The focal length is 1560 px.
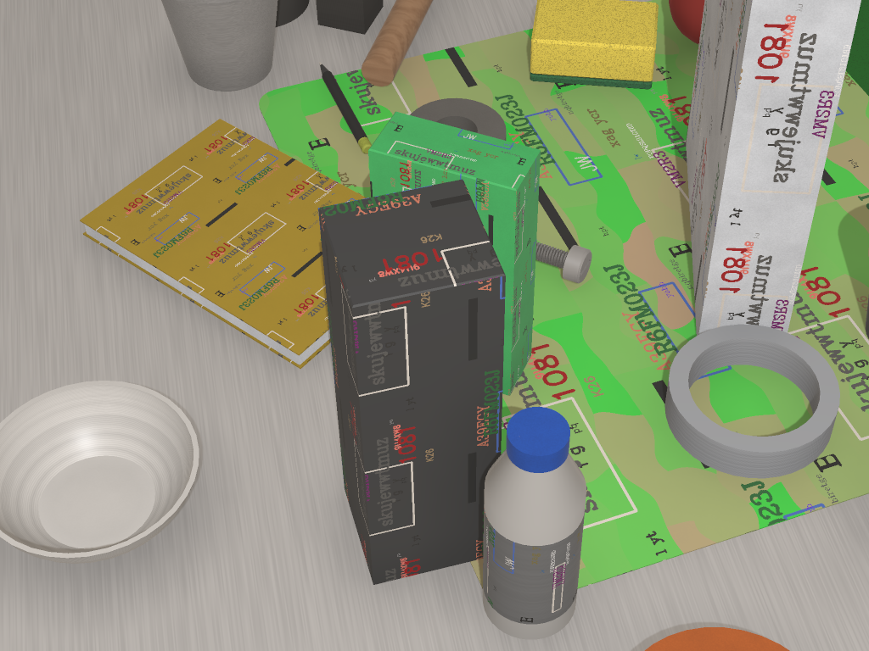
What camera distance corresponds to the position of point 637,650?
32.11 inches

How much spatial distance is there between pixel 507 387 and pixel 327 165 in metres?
0.24

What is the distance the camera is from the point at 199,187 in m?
1.05

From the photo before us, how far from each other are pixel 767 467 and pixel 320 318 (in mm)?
285

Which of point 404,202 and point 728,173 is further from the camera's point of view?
point 728,173

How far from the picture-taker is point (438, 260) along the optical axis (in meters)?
0.70

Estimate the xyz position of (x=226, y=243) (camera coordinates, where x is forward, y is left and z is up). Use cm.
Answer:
(101.1, 13.5, 5.3)

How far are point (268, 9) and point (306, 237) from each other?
192 mm

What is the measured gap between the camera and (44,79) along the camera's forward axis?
3.789ft

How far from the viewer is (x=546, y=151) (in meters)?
1.09

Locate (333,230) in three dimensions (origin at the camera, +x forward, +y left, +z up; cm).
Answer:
(71.9, 4.7, 4.4)

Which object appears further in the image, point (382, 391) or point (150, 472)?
point (150, 472)

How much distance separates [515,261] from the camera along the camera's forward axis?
855 mm

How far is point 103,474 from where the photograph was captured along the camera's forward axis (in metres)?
0.90

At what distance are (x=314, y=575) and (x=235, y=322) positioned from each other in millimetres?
195

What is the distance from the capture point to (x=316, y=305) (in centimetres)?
97.1
